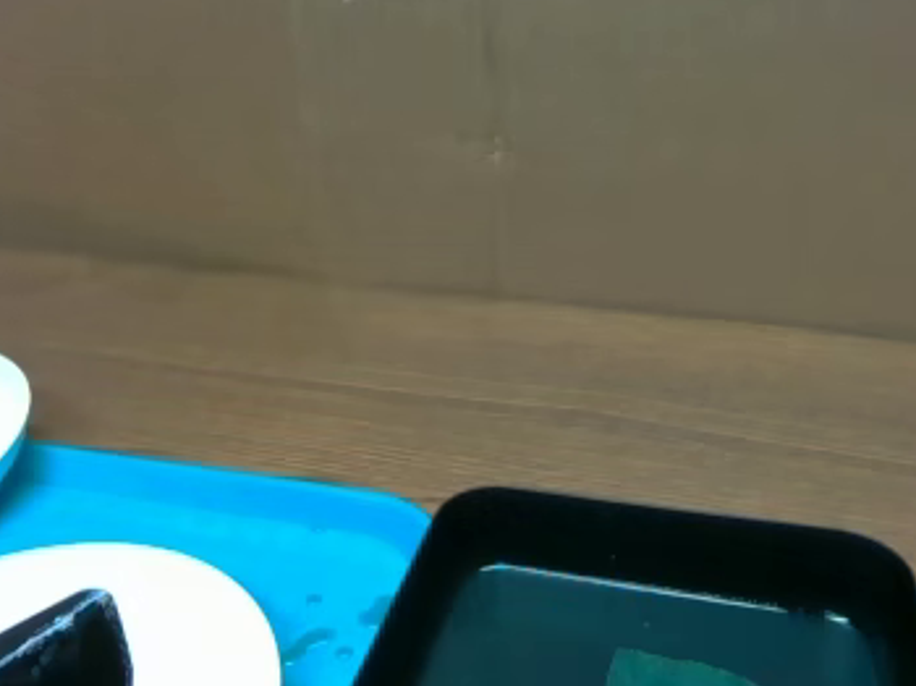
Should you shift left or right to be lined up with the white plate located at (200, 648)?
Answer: Easy: left.
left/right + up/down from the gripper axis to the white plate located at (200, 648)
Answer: The gripper should go 12.2 centimetres to the left and 16.6 centimetres down.
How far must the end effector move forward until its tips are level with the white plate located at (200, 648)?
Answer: Roughly 16.2 centimetres ahead of the tips.
